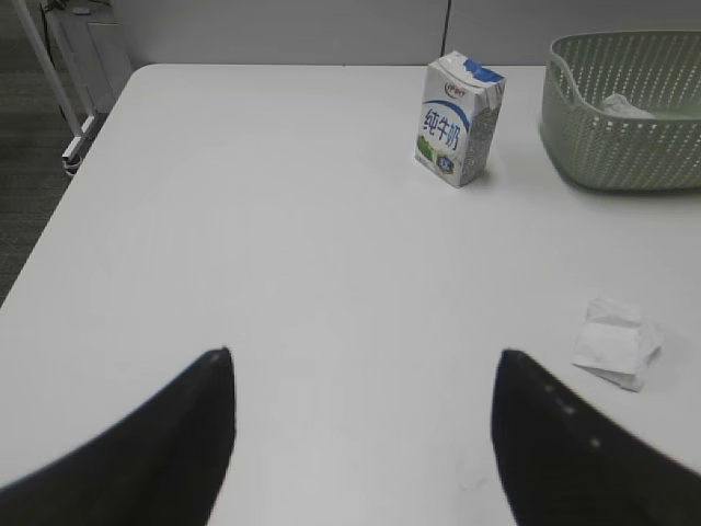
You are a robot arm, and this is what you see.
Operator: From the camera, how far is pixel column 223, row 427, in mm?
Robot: about 110 millimeters
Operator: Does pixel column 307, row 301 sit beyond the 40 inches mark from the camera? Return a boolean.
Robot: false
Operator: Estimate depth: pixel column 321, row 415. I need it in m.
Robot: about 0.367 meters
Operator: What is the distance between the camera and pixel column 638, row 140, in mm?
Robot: about 455 millimeters
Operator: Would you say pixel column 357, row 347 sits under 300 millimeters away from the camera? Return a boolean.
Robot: false
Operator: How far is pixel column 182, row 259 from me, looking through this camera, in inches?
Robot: about 18.2 inches
